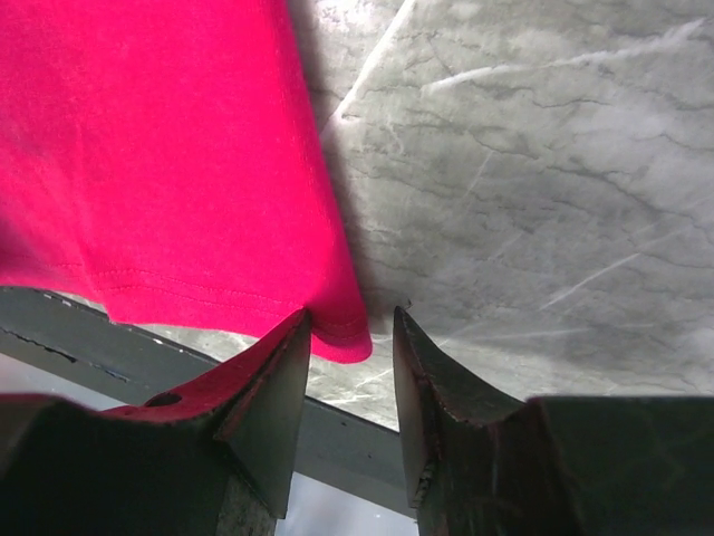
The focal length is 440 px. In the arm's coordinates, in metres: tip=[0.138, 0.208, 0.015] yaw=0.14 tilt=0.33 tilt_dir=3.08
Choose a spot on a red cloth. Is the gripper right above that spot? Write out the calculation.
Red cloth: pixel (167, 198)
Going straight down, the gripper lands at: (350, 319)
Gap right in the image ≈ -0.057 m
Gap up in the image ≈ 0.038 m
Image right, in the arm's axes = (cos(yaw), sin(yaw)) = (cos(0.14), sin(0.14)) = (0.990, 0.140)
Image up, in the arm's axes = (-sin(yaw), cos(yaw)) = (-0.140, 0.990)
Move = gap right × image right + gap up × image up = -0.057 × (0.990, 0.140) + 0.038 × (-0.140, 0.990) = (-0.062, 0.030) m
Target = tip + move = (0.138, 0.208) + (-0.062, 0.030) = (0.076, 0.238) m
Length of the move = √((-0.062)² + 0.030²) = 0.069 m
Lined up (within 0.02 m)? 0.069 ≥ 0.02, so no
